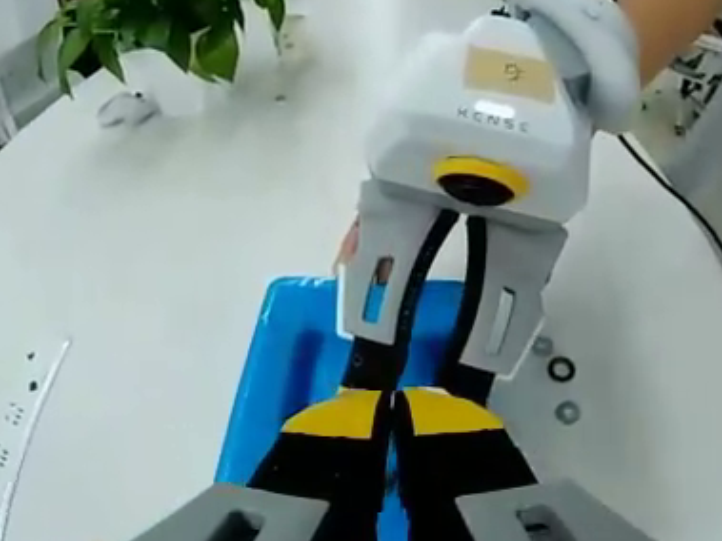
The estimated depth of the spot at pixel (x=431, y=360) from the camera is 249 millimetres.
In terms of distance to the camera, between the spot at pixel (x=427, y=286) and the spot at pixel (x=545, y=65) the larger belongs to the spot at pixel (x=427, y=286).
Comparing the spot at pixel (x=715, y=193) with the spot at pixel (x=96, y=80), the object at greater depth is the spot at pixel (x=96, y=80).
